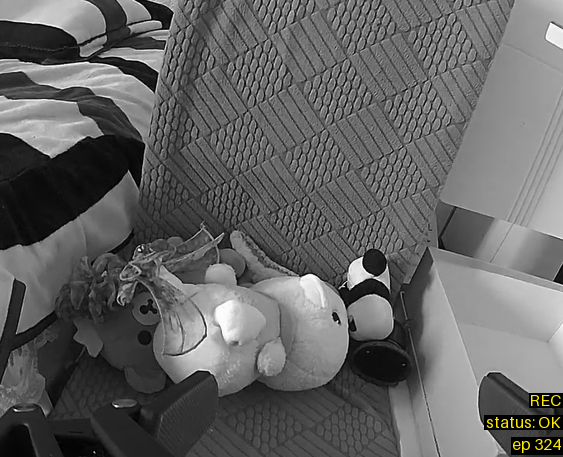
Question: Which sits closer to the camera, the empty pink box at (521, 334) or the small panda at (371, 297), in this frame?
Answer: That would be the small panda.

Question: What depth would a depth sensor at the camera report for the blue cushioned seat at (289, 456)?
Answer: Depth: 37.9 cm.

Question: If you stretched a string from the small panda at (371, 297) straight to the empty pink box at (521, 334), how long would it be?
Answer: Straight line: 33.2 cm.

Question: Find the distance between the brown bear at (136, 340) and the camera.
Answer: Maybe 44.7 cm.

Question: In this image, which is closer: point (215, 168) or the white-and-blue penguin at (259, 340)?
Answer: The white-and-blue penguin at (259, 340), it seems.

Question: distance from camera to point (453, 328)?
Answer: It's about 48.3 cm away.

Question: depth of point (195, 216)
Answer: 60.1 cm or so.

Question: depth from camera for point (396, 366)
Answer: Estimated at 52.2 cm.

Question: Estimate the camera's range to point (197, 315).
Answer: The camera is 39.7 cm from point (197, 315).

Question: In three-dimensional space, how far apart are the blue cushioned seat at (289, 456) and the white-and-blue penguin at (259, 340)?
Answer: Straight line: 10.9 cm.

